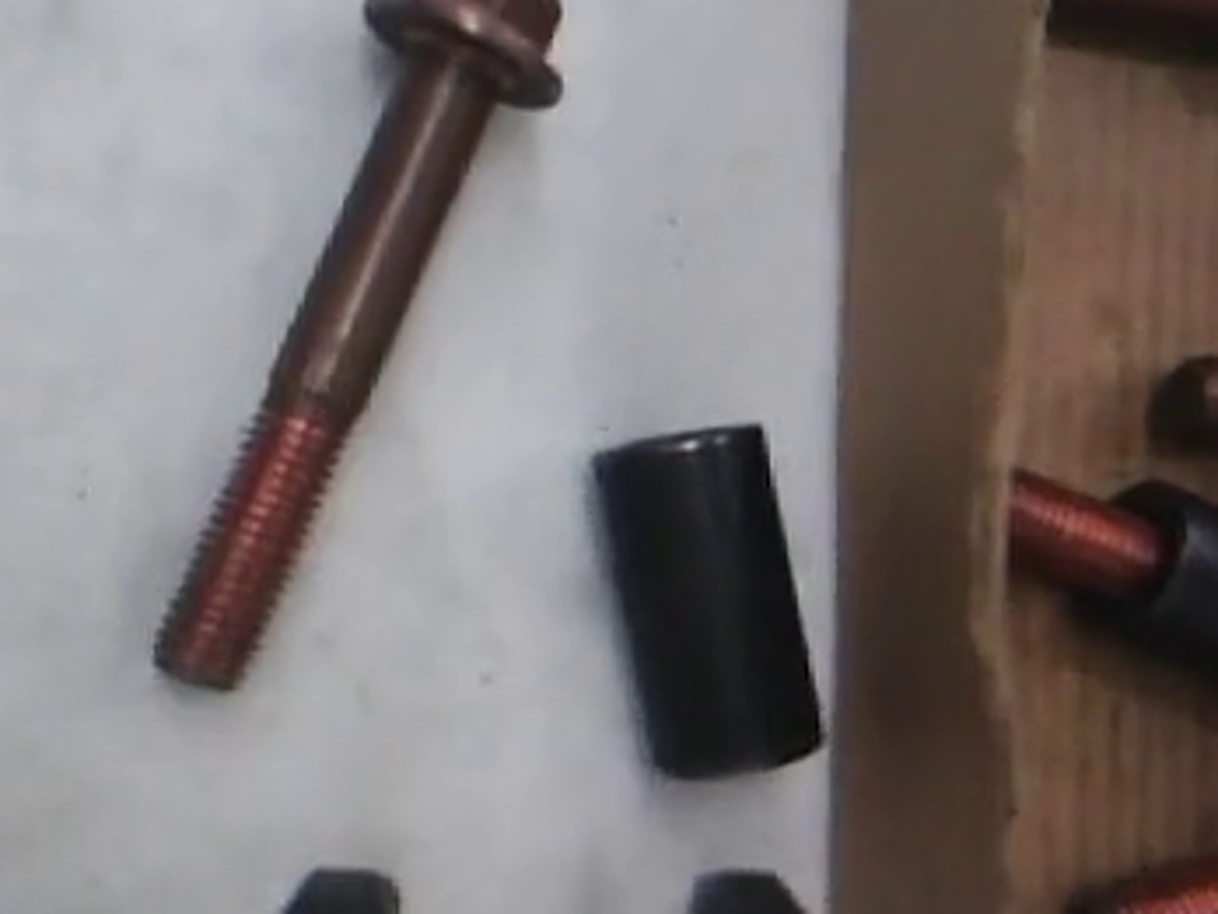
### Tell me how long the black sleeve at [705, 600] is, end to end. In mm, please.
approx. 33 mm

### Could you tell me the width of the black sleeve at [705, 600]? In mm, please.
approx. 17 mm

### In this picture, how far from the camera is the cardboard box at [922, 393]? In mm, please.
approx. 164 mm

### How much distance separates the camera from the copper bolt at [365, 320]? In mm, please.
approx. 157 mm

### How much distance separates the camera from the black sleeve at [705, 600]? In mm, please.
approx. 163 mm

